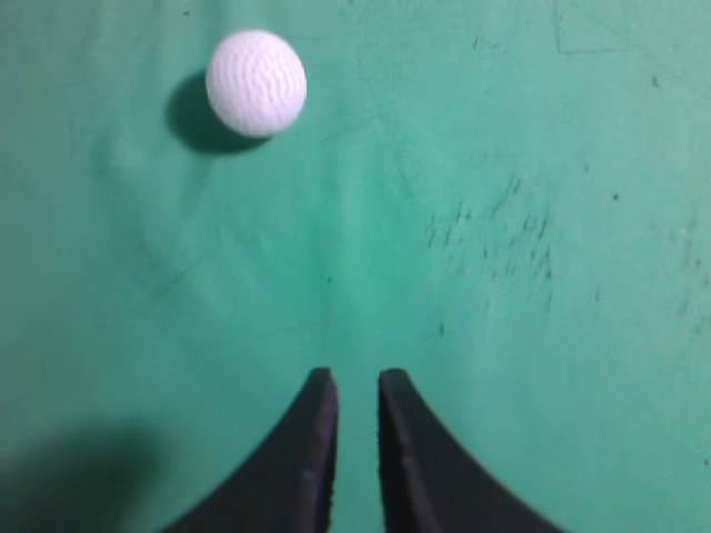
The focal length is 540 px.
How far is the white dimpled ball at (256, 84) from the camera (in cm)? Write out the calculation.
Real span ≈ 4.0 cm
Edges: (256, 30), (256, 137)
Span in the image = 137 - 30 = 107 px
Distance = focal length * real span / span in the image = 540 * 4.0 / 107 = 20.2 cm
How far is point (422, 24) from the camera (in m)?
0.247
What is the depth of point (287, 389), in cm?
23.4
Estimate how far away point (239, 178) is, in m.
0.243
